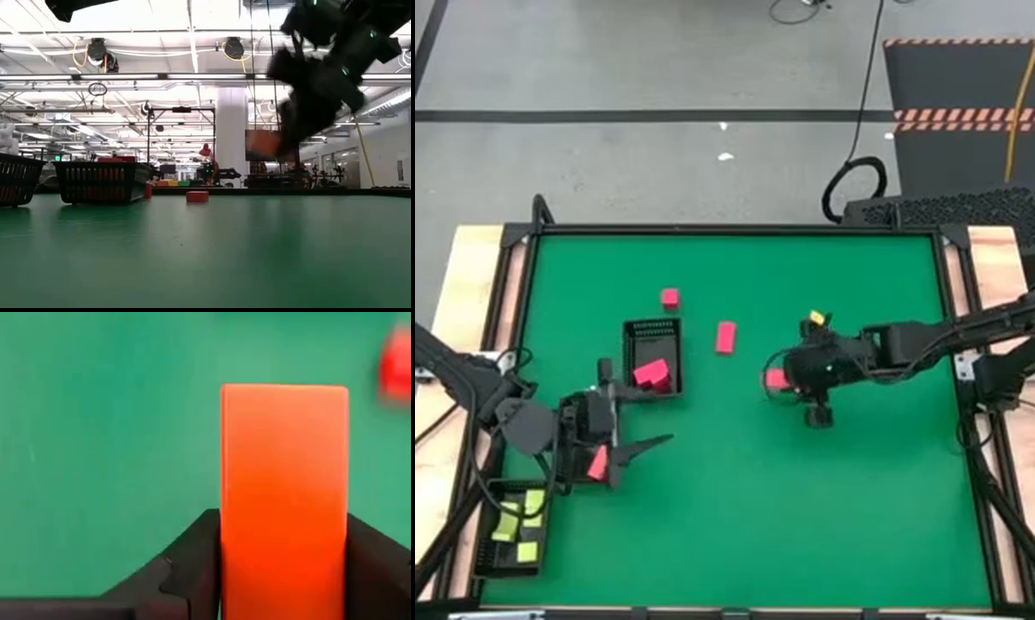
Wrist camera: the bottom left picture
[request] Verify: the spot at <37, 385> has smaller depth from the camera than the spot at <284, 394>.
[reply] No.
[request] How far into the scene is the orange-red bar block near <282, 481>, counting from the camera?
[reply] About 8.1 cm.
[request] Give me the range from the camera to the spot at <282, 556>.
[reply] The depth is 8.2 cm.
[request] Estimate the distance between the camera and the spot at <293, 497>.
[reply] Depth: 8.1 cm.
